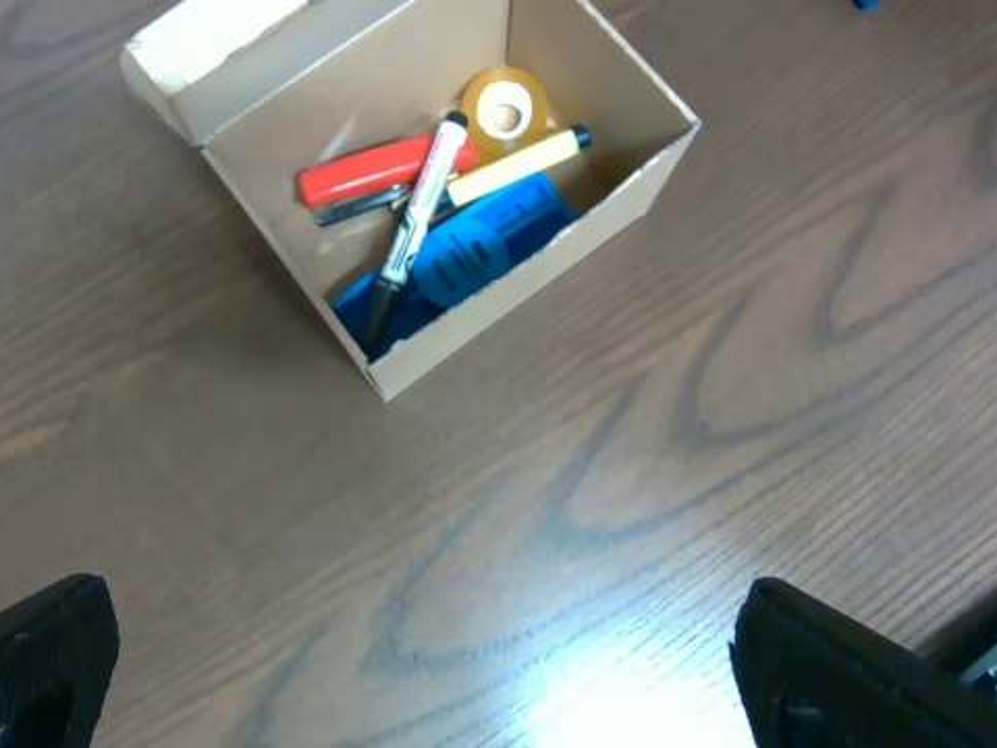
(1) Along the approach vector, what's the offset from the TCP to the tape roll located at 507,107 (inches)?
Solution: 14.2in in the pointing direction.
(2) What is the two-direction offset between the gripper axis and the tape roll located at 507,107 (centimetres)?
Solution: Go 5.3cm to the right and 3.9cm up.
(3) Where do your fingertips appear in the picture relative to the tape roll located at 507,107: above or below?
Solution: The fingertips appear below the tape roll located at 507,107 in the picture.
